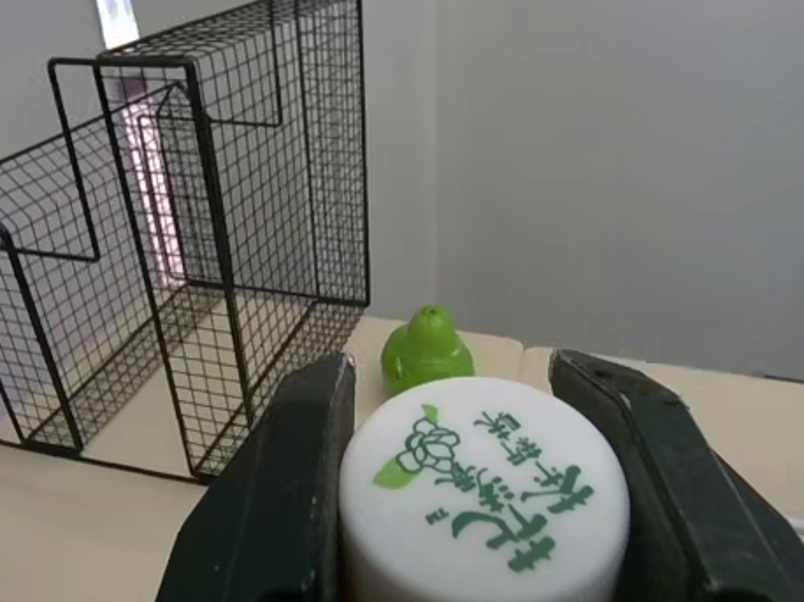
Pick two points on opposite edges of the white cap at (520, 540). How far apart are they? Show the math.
Actual size ≈ 2.8 cm
Edge pixels: (344, 540), (625, 540)
Size in the image = 625 − 344 = 281 px
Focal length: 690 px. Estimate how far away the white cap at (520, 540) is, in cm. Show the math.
Depth = focal length × actual size / size in the image = 690 × 2.8 / 281 = 6.9 cm
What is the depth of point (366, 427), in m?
0.08
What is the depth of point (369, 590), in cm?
6.8
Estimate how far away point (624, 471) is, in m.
0.07
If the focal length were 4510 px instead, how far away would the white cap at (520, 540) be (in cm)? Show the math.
Depth = focal length × actual size / size in the image = 4510 × 2.8 / 281 = 44.9 cm
